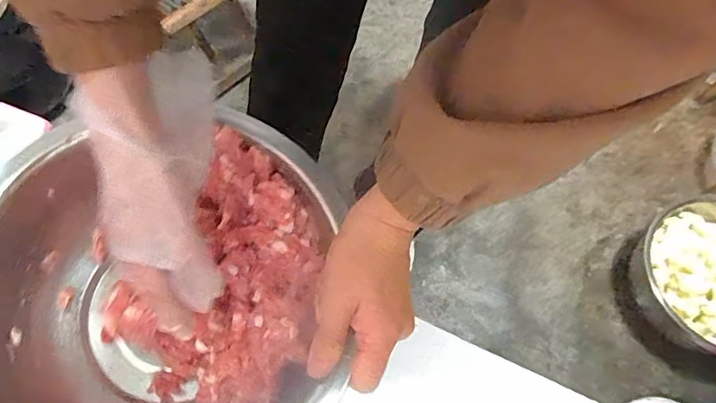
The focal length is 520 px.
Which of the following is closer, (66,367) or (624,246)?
(66,367)

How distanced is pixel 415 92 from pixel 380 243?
0.090 metres

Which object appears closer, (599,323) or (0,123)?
(0,123)

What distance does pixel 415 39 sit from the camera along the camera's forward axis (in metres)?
1.153

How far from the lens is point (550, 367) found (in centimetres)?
90.9

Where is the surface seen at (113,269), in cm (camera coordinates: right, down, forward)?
(-21.0, 5.8, 41.2)

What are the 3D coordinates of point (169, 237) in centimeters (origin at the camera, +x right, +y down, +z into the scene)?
(-10.8, 2.0, 28.0)

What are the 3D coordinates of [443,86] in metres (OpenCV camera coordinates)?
(0.043, -0.061, 0.293)

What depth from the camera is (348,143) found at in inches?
43.01

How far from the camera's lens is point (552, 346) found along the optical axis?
3.032 ft

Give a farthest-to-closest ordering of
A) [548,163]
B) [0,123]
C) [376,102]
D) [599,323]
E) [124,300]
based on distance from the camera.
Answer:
[376,102], [599,323], [0,123], [124,300], [548,163]

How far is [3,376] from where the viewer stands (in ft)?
1.027

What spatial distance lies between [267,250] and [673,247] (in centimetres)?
84.2

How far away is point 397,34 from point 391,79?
10.4 cm

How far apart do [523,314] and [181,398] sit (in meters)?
0.700

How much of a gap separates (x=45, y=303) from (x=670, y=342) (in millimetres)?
954

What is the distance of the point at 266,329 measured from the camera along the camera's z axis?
1.156 feet

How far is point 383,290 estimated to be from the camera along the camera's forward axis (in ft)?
1.019

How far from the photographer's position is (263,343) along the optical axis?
358 mm

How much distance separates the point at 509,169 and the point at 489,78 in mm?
49

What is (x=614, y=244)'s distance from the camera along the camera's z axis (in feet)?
3.379

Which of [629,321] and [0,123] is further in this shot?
[629,321]

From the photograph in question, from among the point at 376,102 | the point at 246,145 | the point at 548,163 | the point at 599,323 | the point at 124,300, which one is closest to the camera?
the point at 548,163
